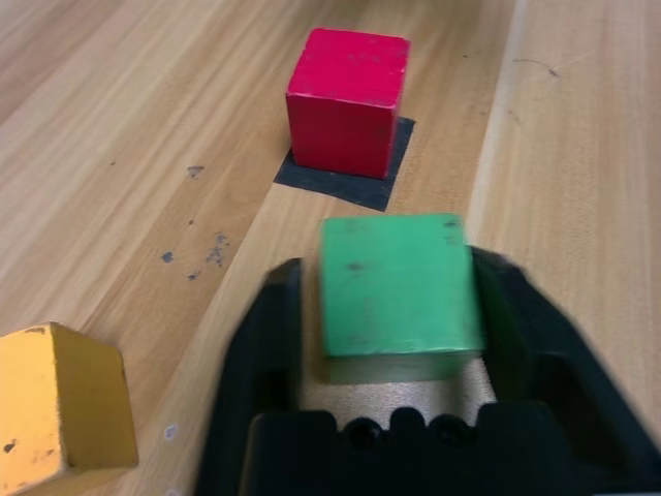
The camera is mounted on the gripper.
Check whether the width of the green block at (398, 289) is under 60 millimetres.

Yes

Check whether the width of the red block at (347, 80) is under 60 millimetres.

Yes

Estimate depth: the green block at (398, 289). (Unit: millimeters)

113 millimetres

